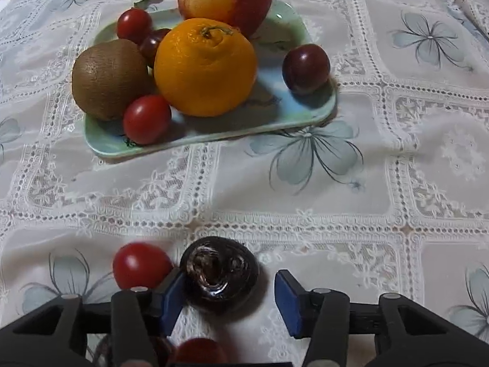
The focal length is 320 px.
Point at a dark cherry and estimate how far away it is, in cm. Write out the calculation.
Pixel: (219, 275)
Endpoints: (180, 261), (254, 286)
Size in pixels = sqrt((254 - 180)**2 + (286 - 261)**2) = 78 px
Actual size ~ 3.9 cm
Distance = focal length * actual size / size in pixels = 320 * 3.9 / 78 = 16.0 cm
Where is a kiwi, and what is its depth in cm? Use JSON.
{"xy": [108, 78], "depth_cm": 19.4}
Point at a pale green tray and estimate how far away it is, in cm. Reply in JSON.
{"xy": [314, 113], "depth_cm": 22.5}
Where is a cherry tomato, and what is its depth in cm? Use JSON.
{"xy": [140, 265], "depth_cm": 15.8}
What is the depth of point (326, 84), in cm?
22.9
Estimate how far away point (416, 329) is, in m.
0.072
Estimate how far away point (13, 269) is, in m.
0.169
